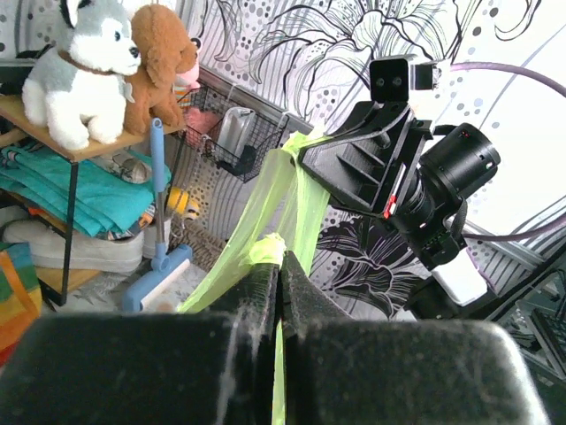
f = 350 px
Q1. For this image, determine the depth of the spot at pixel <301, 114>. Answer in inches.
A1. 33.9

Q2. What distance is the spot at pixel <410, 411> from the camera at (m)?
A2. 0.030

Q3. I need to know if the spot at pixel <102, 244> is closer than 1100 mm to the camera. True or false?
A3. true

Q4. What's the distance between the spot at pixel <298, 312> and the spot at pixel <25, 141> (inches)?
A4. 32.9

